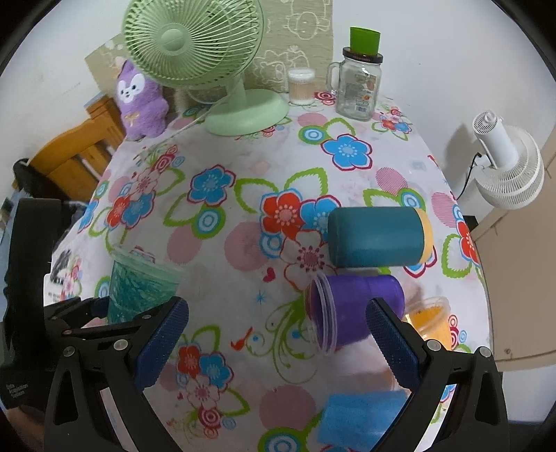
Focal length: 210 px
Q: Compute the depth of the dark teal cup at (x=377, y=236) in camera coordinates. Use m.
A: 0.187
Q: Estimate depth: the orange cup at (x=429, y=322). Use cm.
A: 13.9
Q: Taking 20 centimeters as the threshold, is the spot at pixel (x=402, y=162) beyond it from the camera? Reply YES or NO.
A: YES
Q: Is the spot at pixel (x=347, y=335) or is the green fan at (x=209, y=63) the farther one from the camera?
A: green fan at (x=209, y=63)
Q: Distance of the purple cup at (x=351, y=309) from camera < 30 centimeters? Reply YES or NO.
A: YES
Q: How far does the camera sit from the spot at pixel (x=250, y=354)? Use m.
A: 0.197
